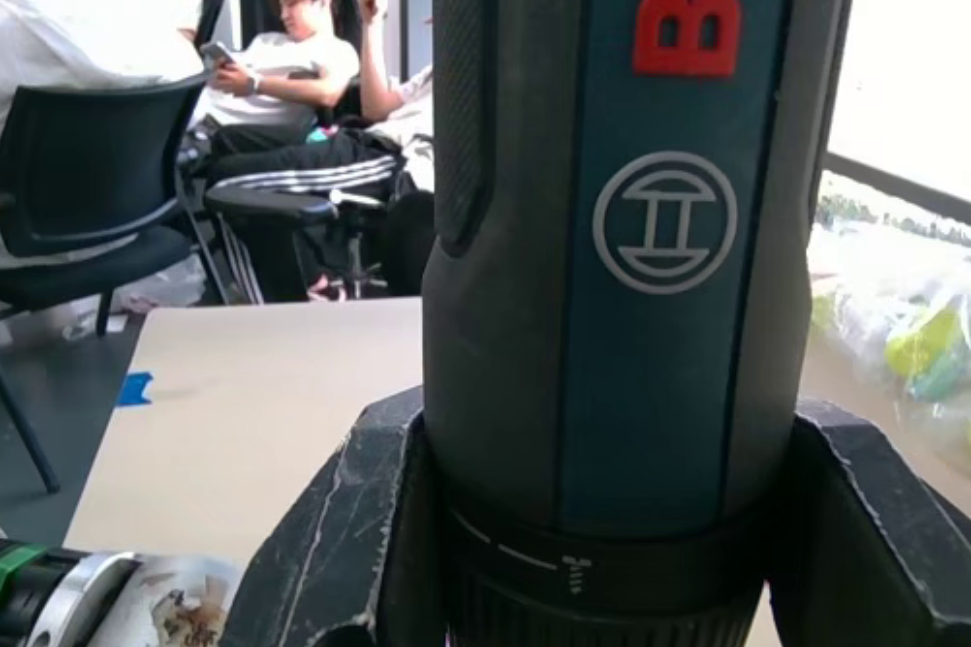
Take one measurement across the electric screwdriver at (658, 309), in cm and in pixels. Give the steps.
True span ≈ 3.5 cm
Edge pixels: (425, 302), (806, 314)
Span in pixels = √((806 - 425)² + (314 - 302)²) = 381 px
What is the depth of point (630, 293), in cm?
6.2
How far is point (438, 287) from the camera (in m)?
0.069
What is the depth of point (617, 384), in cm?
6.4
